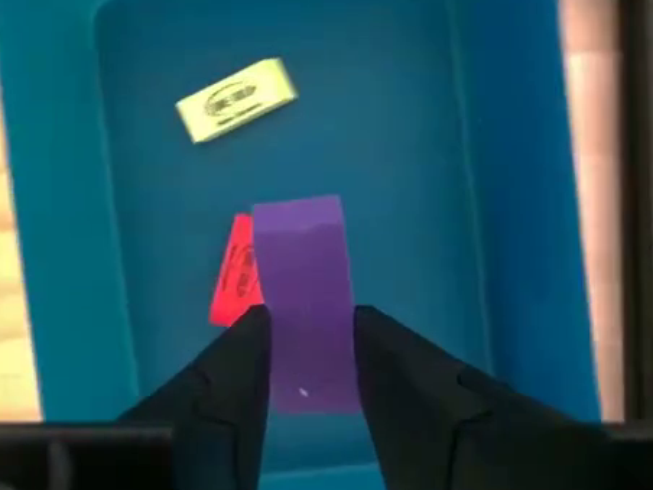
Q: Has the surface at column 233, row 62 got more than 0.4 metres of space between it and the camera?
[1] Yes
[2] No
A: 2
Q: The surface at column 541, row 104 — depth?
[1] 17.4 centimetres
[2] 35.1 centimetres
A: 1
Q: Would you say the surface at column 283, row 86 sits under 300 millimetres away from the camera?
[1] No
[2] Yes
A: 2
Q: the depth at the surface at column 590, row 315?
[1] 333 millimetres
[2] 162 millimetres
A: 2
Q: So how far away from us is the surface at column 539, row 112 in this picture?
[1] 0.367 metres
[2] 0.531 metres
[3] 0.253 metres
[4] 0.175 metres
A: 4
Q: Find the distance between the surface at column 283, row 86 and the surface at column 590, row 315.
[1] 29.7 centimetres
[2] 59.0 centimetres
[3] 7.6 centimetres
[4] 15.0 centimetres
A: 4
